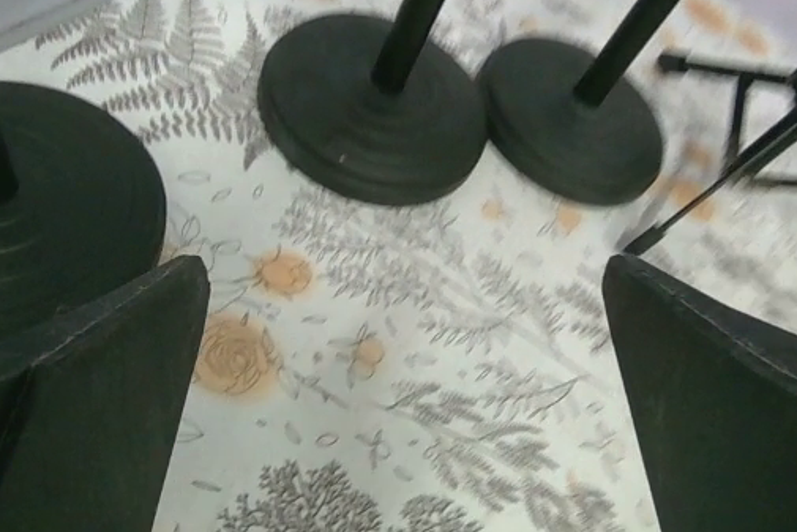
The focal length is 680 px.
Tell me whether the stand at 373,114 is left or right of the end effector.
left
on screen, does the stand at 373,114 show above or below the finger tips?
above
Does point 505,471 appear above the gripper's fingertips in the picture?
no
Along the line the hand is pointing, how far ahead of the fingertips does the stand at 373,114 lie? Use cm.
roughly 13.5 cm
